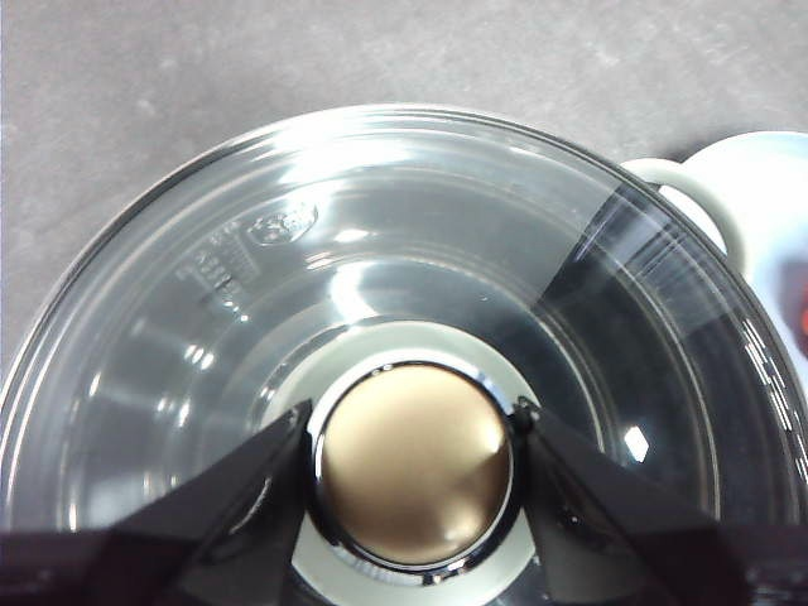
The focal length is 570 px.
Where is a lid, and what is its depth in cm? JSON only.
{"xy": [341, 236], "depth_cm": 18.1}
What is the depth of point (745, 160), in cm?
35.4
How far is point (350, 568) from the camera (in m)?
0.121
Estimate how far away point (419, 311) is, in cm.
18.7
